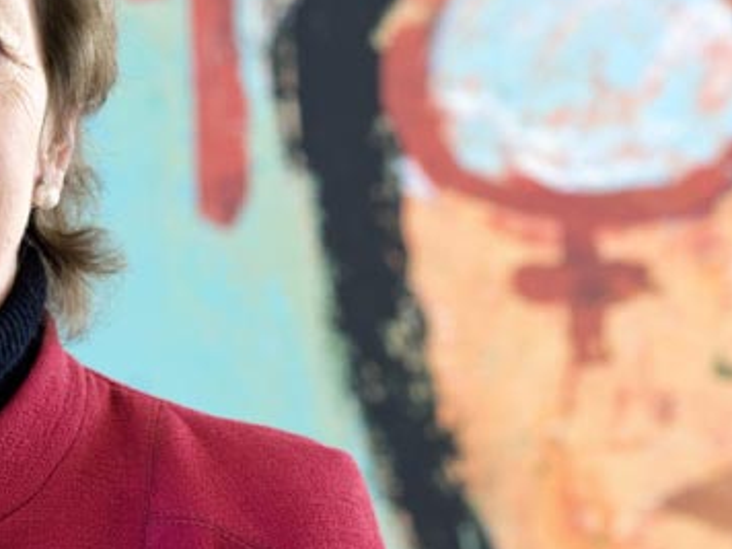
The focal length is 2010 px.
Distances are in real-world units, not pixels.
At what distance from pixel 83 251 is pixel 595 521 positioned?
1.88 m

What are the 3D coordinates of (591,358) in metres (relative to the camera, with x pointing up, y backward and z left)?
(-0.15, -3.57, -0.39)

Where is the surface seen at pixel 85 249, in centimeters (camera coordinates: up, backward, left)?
(2, -190, 27)

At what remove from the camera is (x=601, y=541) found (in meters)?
3.60

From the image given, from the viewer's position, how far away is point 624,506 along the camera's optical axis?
3594 mm

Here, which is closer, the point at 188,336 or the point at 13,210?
the point at 13,210

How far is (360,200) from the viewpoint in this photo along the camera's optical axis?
11.4 ft

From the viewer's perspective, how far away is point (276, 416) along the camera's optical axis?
11.5 ft

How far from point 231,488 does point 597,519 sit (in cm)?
205

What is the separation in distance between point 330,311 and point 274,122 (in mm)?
341

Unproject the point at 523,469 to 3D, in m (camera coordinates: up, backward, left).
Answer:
(-0.34, -3.57, -0.27)

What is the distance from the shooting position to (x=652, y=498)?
11.8 feet

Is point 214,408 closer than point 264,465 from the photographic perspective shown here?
No

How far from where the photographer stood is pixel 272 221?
11.4 ft

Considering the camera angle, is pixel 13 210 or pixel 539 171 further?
pixel 539 171

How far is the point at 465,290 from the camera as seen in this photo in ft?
11.6

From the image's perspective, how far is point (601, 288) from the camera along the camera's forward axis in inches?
140

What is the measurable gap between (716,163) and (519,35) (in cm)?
42

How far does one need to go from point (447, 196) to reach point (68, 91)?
1.83 meters

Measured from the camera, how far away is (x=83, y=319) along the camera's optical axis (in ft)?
6.39

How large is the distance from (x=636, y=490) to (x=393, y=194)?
67 centimetres
